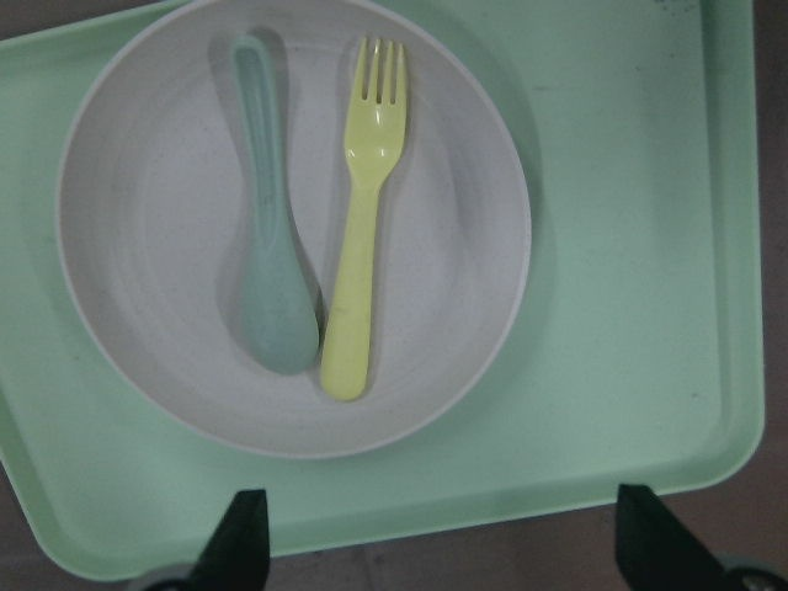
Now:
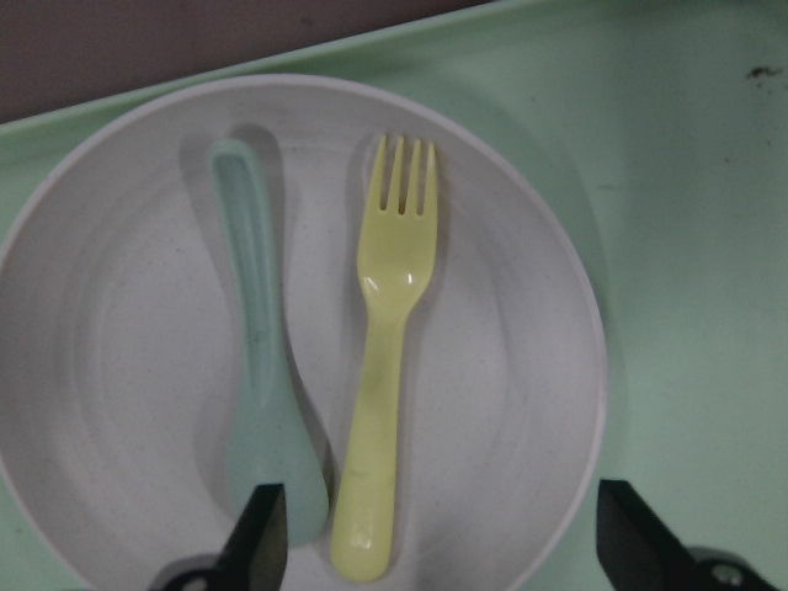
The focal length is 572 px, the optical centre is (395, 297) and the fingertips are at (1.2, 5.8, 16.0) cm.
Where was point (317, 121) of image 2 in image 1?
[314, 25]
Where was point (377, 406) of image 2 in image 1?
[357, 256]
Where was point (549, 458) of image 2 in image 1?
[489, 301]
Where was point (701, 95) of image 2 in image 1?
[618, 14]
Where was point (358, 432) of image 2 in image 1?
[342, 276]
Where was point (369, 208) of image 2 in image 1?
[354, 98]
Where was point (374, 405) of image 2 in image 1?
[355, 255]
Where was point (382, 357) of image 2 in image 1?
[361, 217]
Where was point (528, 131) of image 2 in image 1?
[481, 40]
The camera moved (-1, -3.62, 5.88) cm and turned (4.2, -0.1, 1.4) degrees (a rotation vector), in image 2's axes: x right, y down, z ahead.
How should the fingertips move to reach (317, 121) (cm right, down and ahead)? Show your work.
Match in image 1: (314, 25)
Lens distortion: small
Without the rotation = (314, 25) rotated by (-4.2, 0.1, -1.4) degrees = (312, 77)
Parallax in y = 77 − 121 = -44 px
Pixels from centre = 77 − 297 = -220 px
Depth = (focal length × move down − pixels from centre × move ahead) / parallax = (572 × (-3.62) − (-220) × 5.88) / (-44) = (-2070.64 − (-1293.6)) / (-44) = -777.04 / (-44) = 17.7 cm
Right of the camera = (x − centre x) × depth / focal length = (317 − 395) × 17.7 / 572 = -2.4 cm
Down from the camera = (y − centre y) × depth / focal length = (121 − 297) × 17.7 / 572 = -5.4 cm
From the fingertips = (right, down, depth) − fingertips = (-2.4, -5.4, 17.7) − (1.2, 5.8, 16.0) = (-3.6, -11.2, 1.7) cm
If I closed now, would that point be between the fingertips? no
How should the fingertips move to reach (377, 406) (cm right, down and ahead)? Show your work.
Match in image 1: (357, 256)
Lens distortion: small
Without the rotation = (357, 256) rotated by (-4.2, 0.1, -1.4) degrees = (358, 299)
Parallax in y = 299 − 406 = -107 px
Pixels from centre = 299 − 297 = 2 px
Depth = (focal length × move down − pixels from centre × move ahead) / parallax = (572 × (-3.62) − 2 × 5.88) / (-107) = (-2070.64 − 11.76) / (-107) = -2082.4 / (-107) = 19.5 cm
Right of the camera = (x − centre x) × depth / focal length = (377 − 395) × 19.5 / 572 = -0.6 cm
Down from the camera = (y − centre y) × depth / focal length = (406 − 297) × 19.5 / 572 = 3.7 cm
From the fingertips = (right, down, depth) − fingertips = (-0.6, 3.7, 19.5) − (1.2, 5.8, 16.0) = (-1.8, -2.1, 3.5) cm
If I closed now, would that point be between the fingertips? no
